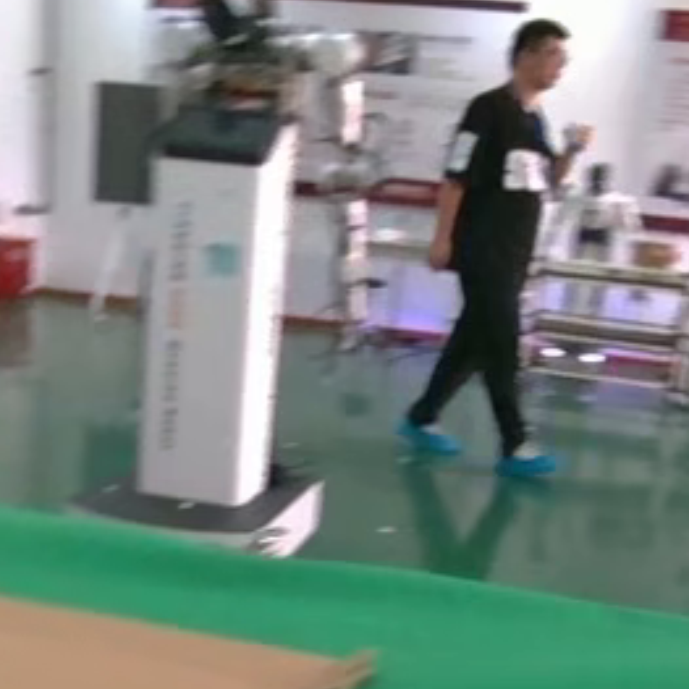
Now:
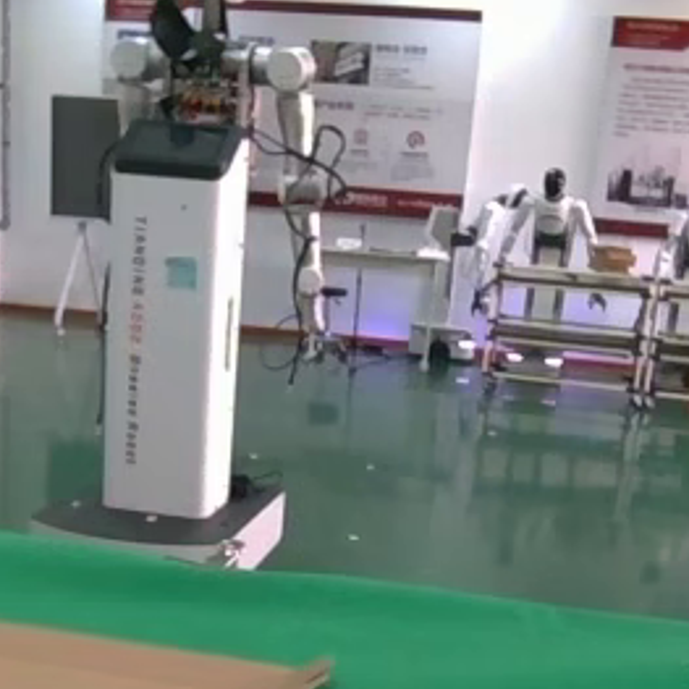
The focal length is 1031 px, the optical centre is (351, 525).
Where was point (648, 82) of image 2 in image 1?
out of view
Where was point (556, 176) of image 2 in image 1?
[600, 171]
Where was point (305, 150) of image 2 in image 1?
[347, 139]
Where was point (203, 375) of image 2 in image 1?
[240, 363]
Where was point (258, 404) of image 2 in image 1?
[293, 394]
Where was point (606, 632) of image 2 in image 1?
[654, 632]
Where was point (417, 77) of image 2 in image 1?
[461, 68]
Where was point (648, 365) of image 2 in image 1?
out of view
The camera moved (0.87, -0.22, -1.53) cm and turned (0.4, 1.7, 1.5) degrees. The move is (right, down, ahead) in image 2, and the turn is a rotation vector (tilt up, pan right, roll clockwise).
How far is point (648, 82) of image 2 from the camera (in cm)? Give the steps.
Match in image 1: out of view, so can't triangulate
Depth by eye ≈ 600.0 cm
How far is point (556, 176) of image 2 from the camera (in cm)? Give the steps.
Match in image 1: (600, 171)
Lens distortion: small
With the camera's turn undone = (600, 171) rotated by (-0.4, -1.7, -1.5) degrees = (558, 175)
Shift in x = 558 - 556 = 2 px, too small to triangulate
Depth by eye ≈ 591.5 cm
